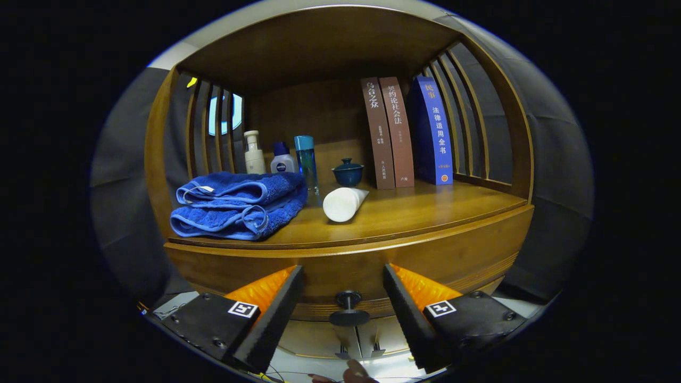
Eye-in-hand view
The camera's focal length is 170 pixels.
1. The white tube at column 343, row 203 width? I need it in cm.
roughly 3.7cm
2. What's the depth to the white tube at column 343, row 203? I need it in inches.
roughly 7.4in
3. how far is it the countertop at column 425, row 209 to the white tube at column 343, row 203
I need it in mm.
roughly 98mm
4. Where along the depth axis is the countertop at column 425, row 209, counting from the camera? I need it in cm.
roughly 19.1cm
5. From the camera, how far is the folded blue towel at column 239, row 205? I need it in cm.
roughly 18.1cm
